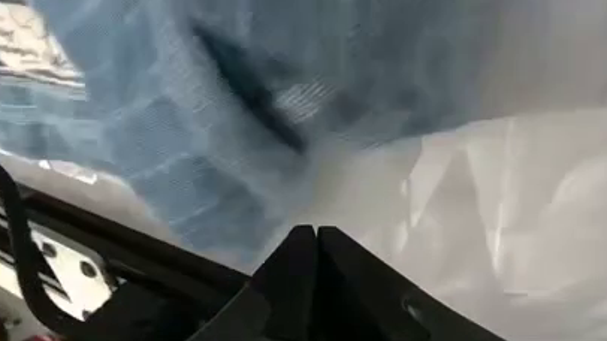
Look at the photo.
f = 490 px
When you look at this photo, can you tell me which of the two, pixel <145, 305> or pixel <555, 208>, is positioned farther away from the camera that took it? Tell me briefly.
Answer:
pixel <145, 305>
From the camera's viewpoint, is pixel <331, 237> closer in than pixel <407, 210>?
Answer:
Yep
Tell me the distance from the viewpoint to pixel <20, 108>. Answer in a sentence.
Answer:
It's 18.8 cm away.
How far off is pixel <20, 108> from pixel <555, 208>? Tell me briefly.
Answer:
19.1 cm or so.
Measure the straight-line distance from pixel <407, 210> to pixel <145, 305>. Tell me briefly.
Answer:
Roughly 11.1 cm.
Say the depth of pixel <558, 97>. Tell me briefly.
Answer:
10.2 cm.
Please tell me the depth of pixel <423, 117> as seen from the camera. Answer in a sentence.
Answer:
I'd say 12.0 cm.
